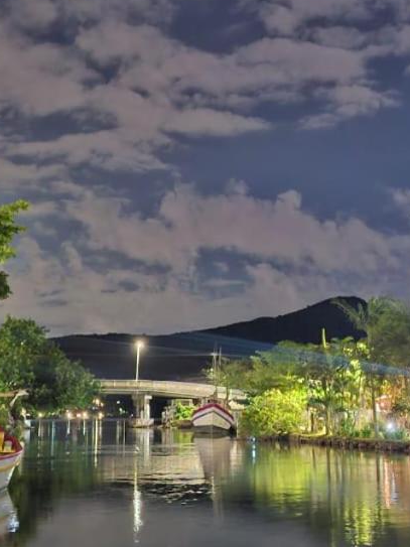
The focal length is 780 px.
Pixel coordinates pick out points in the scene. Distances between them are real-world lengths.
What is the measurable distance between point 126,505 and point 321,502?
855cm

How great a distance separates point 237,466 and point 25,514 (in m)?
28.5

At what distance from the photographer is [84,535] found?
2650cm

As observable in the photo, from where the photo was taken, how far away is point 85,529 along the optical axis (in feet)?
91.4

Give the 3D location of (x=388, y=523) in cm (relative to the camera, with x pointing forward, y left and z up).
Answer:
(2871, -645, -877)

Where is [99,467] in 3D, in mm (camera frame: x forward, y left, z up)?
(58127, 7766, -14058)

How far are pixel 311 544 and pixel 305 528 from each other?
128 inches

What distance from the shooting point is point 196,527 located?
93.7ft

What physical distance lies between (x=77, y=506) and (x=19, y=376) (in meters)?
42.9

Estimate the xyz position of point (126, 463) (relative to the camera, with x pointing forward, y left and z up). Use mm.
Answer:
(63362, 6301, -14993)

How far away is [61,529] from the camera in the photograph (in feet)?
91.3

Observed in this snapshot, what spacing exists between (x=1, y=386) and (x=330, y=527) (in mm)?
44661

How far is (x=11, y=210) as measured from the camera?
23020 millimetres

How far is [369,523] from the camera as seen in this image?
28.8 metres

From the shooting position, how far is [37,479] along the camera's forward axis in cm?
4749

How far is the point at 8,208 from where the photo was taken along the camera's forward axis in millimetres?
22935

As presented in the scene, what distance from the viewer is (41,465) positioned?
5919 centimetres
